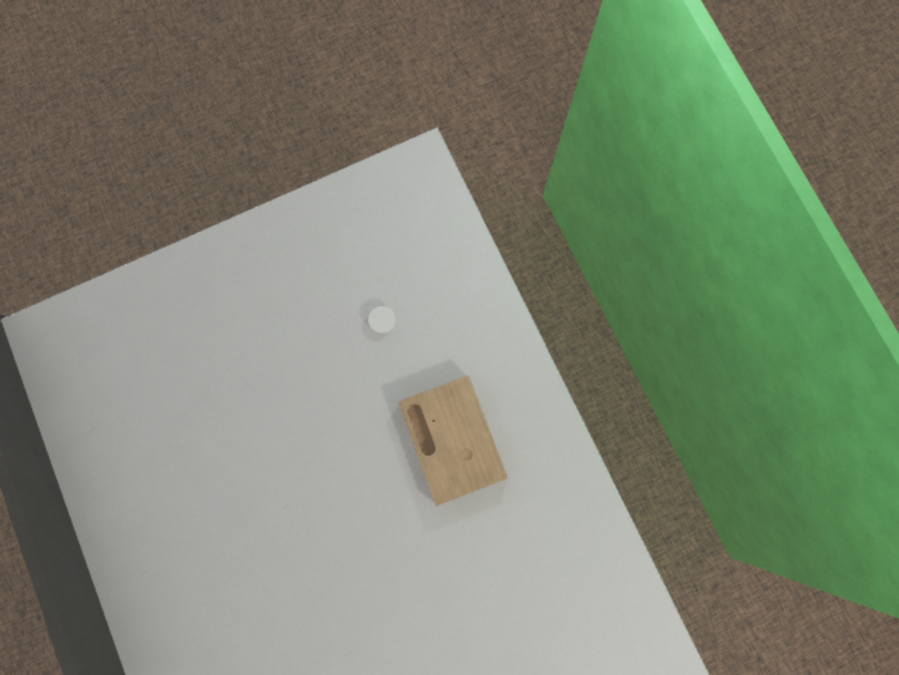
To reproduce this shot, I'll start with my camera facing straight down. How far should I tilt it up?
10 deg
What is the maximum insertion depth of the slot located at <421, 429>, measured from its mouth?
2.3 cm
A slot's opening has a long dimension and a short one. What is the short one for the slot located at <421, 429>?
2.3 cm
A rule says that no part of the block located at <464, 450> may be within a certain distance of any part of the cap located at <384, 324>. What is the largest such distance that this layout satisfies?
11.8 cm
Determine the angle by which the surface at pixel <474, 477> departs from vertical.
90 deg
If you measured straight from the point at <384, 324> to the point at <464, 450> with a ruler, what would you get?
24.8 cm
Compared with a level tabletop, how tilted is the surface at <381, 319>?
0 deg
